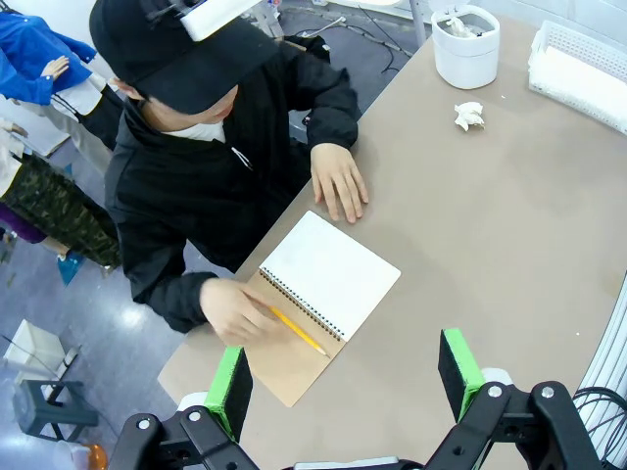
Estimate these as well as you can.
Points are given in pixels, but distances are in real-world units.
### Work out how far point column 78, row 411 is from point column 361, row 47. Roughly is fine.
approximately 283 cm

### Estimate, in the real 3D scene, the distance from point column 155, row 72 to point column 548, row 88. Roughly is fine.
approximately 72 cm

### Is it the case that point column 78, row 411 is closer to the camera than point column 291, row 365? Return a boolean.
false

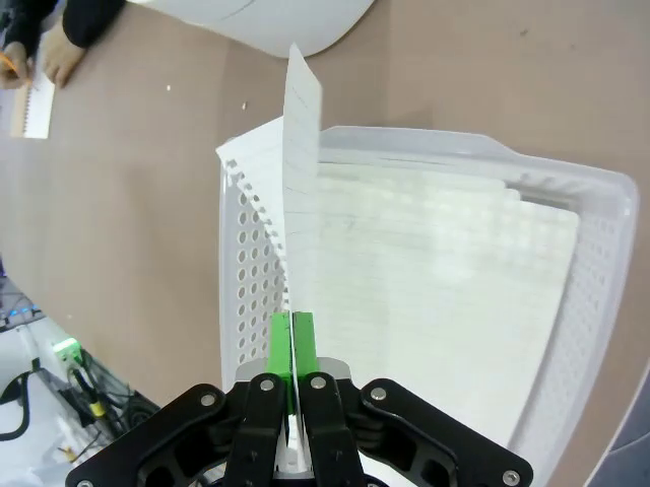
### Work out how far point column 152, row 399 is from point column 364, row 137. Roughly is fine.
approximately 43 cm

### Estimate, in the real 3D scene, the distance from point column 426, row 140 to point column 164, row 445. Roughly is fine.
approximately 15 cm

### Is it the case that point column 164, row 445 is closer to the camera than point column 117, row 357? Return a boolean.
true

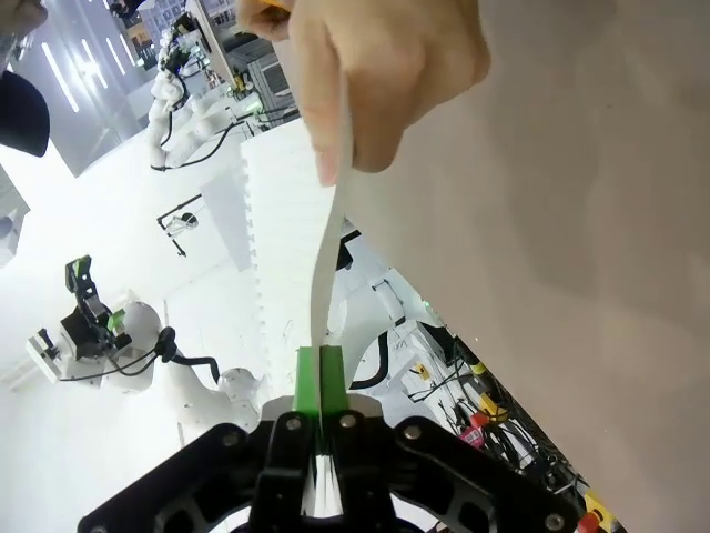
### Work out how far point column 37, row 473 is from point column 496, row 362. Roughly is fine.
approximately 359 cm

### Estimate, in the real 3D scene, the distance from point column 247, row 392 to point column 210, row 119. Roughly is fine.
approximately 166 cm

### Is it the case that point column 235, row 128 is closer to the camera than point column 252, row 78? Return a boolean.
false

